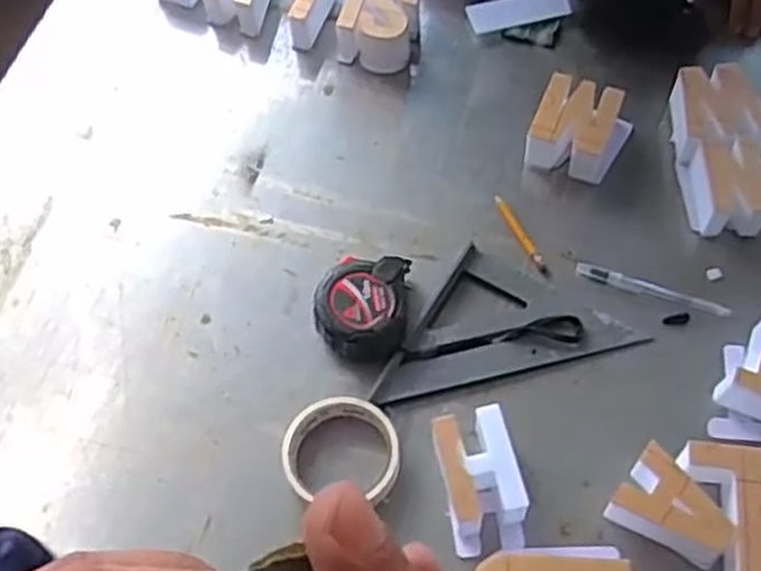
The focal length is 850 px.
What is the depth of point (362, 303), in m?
0.706
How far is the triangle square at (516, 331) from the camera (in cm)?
71.8
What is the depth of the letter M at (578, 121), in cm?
82.6
